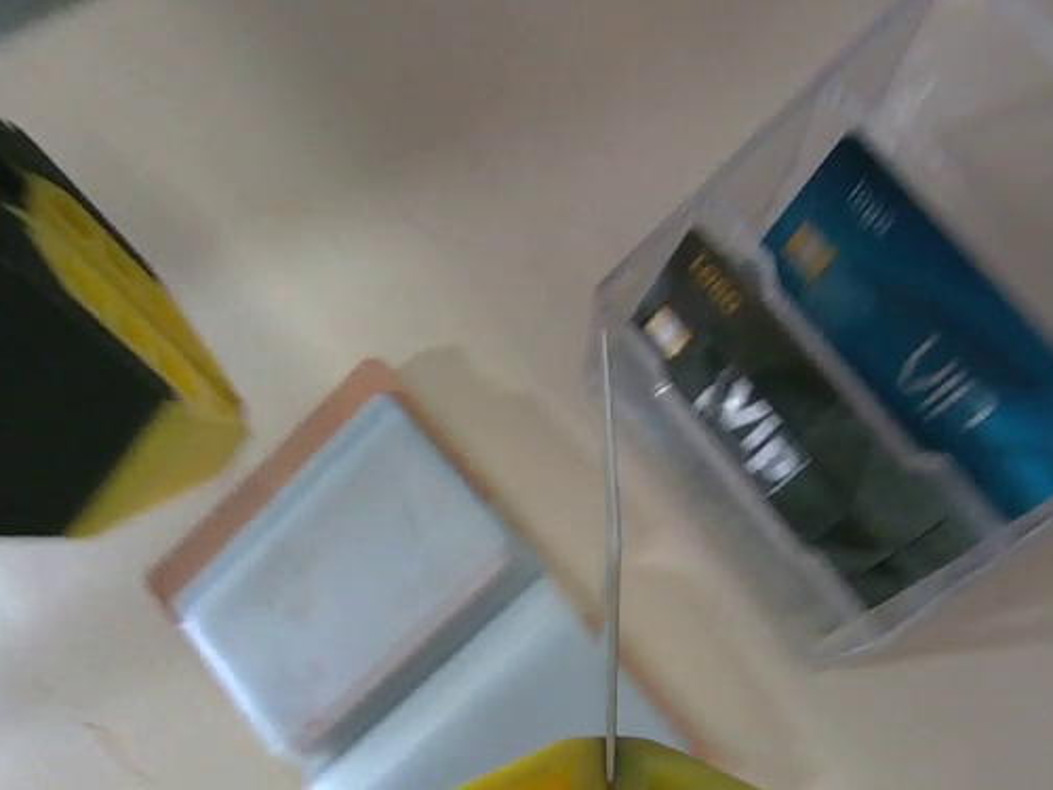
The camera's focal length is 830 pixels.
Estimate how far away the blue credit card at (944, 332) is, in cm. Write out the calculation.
Actual span: about 3.1 cm
Edges: (879, 396), (994, 285)
Span in the image = sqrt((994 - 879)^2 + (396 - 285)^2) = 160 px
Distance from the camera = focal length * actual span / span in the image = 830 * 3.1 / 160 = 16.1 cm
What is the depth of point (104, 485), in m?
0.152
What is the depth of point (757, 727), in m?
0.219
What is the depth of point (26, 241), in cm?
13.3
